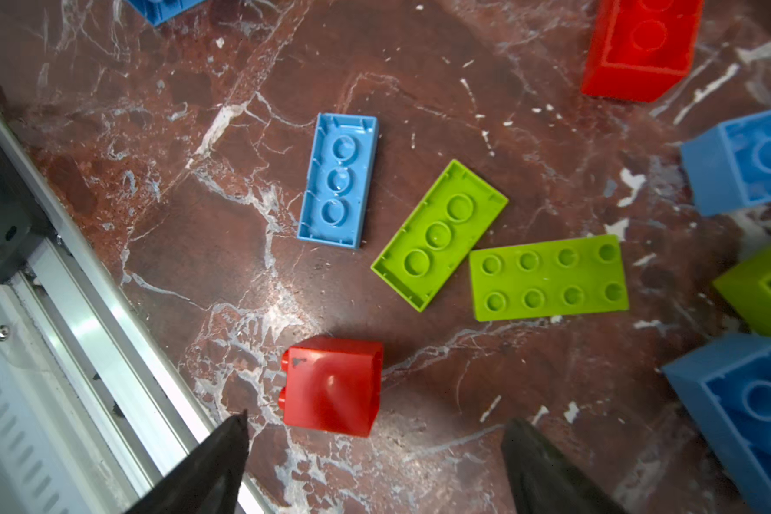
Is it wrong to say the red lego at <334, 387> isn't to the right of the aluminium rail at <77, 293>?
yes

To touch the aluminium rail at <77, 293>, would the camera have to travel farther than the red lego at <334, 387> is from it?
yes

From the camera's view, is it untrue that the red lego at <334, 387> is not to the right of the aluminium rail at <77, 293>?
yes

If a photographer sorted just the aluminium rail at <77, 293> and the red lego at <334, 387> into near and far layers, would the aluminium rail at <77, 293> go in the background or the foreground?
the background

